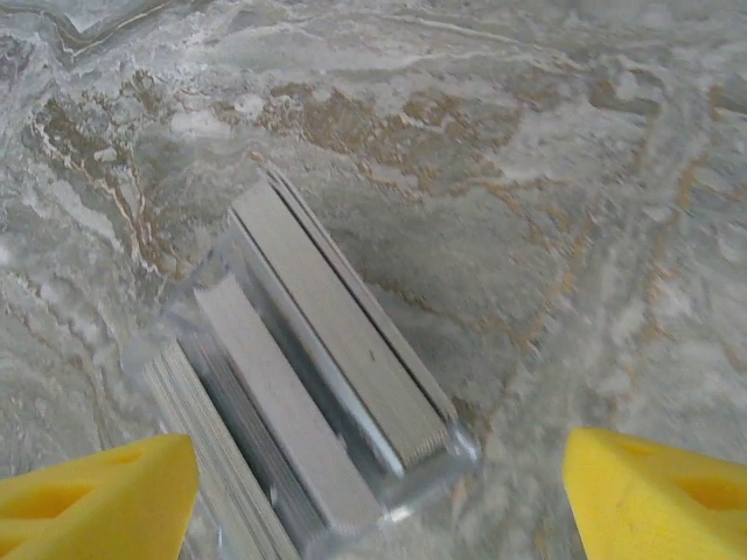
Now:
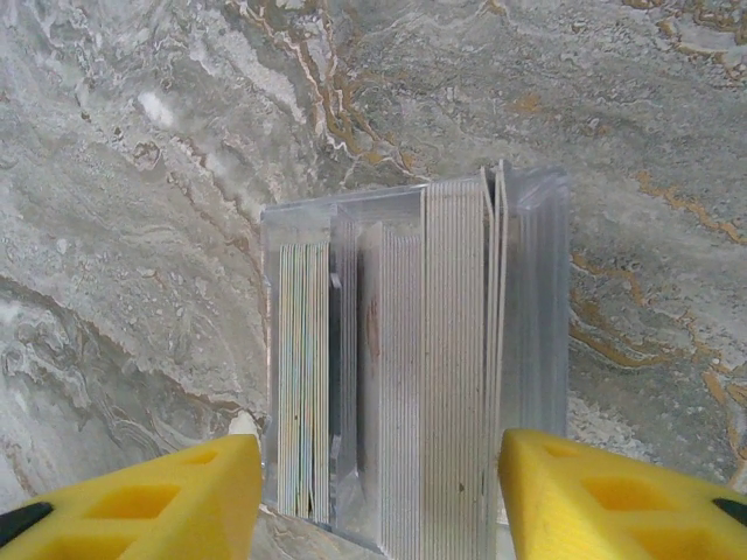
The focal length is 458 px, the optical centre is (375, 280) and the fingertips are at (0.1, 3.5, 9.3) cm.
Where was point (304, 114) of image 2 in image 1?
[121, 245]
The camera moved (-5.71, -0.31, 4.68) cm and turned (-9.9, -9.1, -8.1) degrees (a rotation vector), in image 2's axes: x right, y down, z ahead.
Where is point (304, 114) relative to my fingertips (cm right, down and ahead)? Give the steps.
Match in image 1: (121, 245)
Lens distortion: small
Corrected for the turn = (121, 245) rotated by (9.9, 9.1, 8.1) degrees = (215, 139)
Shift in x = 215 − 304 = -89 px
Pixels from centre = 215 − 375 = -160 px
Depth = (focal length × move right − pixels from centre × move ahead) ÷ shift = (458 × (-5.71) − (-160) × 4.68) ÷ (-89) = (-2615.18 − (-748.8)) ÷ (-89) = -1866.38 ÷ (-89) = 21.0 cm
Right of the camera = (x − centre x) × depth ÷ focal length = (304 − 375) × 21.0 ÷ 458 = -3.3 cm
Down from the camera = (y − centre y) × depth ÷ focal length = (114 − 280) × 21.0 ÷ 458 = -7.6 cm
From the fingertips = (right, down, depth) − fingertips = (-3.3, -7.6, 21.0) − (0.1, 3.5, 9.3) = (-3.4, -11.1, 11.7) cm
Between the fingers? no
